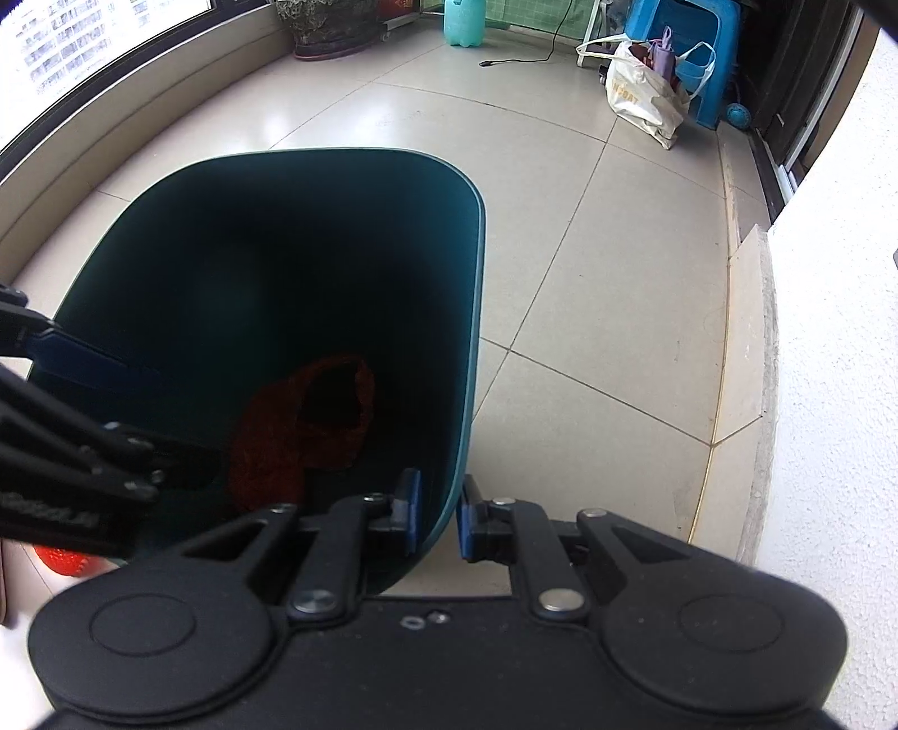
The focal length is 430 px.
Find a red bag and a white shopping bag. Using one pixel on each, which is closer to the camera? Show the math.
Red bag: at (303, 432), depth: about 33.3 cm
White shopping bag: at (645, 95), depth: about 63.2 cm
Depths: 33.3 < 63.2
Closer: red bag
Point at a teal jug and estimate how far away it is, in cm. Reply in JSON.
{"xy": [465, 22], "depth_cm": 80.6}
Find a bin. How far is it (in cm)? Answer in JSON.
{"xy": [280, 236], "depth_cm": 21.4}
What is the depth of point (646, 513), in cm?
36.3
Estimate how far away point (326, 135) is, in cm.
63.8
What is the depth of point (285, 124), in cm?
66.0
